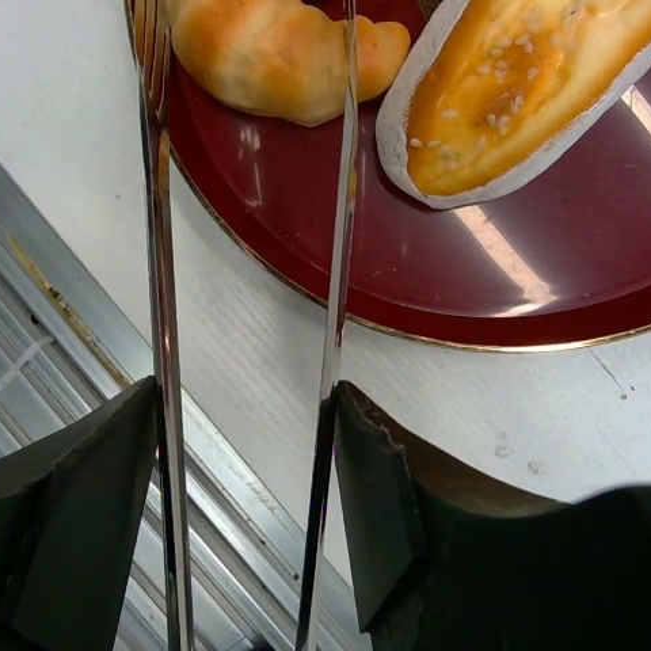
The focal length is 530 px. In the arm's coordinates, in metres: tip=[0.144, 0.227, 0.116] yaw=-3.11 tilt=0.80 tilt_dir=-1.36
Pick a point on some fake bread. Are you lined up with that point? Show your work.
Fake bread: at (503, 80)
Where the gripper would land, going straight down: (295, 345)
Gap right in the image ≈ 0.077 m
Gap up in the image ≈ 0.100 m
Image right, in the arm's axes = (cos(yaw), sin(yaw)) = (cos(-3.11), sin(-3.11)) = (-1.000, -0.032)
Image up, in the arm's axes = (-sin(yaw), cos(yaw)) = (0.032, -1.000)
Move = gap right × image right + gap up × image up = 0.077 × (-1.000, -0.032) + 0.100 × (0.032, -1.000) = (-0.074, -0.102) m
Target = tip + move = (0.144, 0.227) + (-0.074, -0.102) = (0.070, 0.125) m
Length of the move = √((-0.074)² + (-0.102)²) = 0.126 m
Lined up (within 0.02 m)? 0.126 ≥ 0.02, so no
